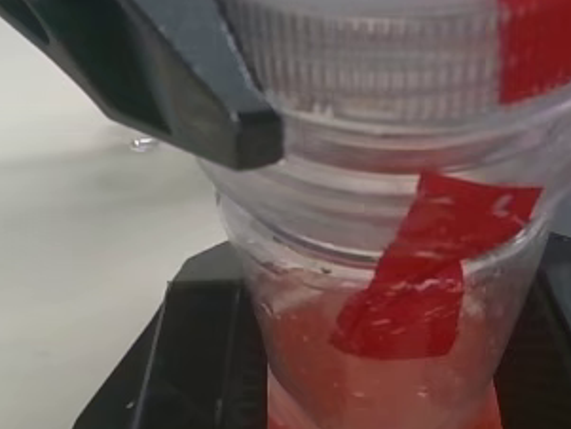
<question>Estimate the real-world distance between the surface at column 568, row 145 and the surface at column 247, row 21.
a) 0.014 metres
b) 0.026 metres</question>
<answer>b</answer>
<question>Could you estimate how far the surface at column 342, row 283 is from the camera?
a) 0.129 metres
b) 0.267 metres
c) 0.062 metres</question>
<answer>c</answer>
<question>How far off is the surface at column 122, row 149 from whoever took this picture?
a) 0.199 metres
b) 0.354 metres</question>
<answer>b</answer>
